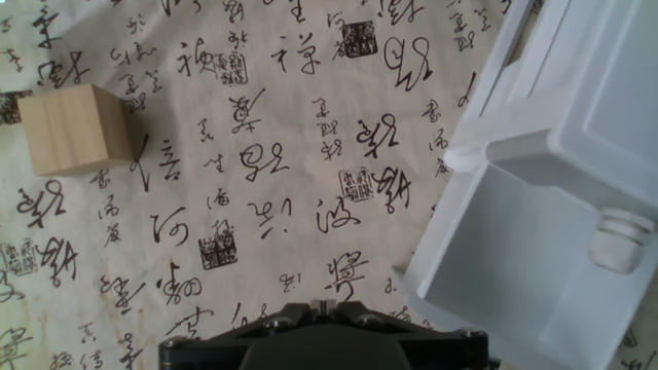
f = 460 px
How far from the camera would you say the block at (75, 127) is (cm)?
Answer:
36 cm
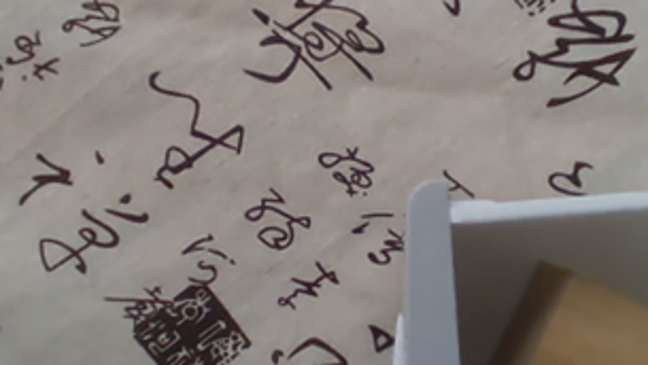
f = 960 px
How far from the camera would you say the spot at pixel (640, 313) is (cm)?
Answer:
27 cm
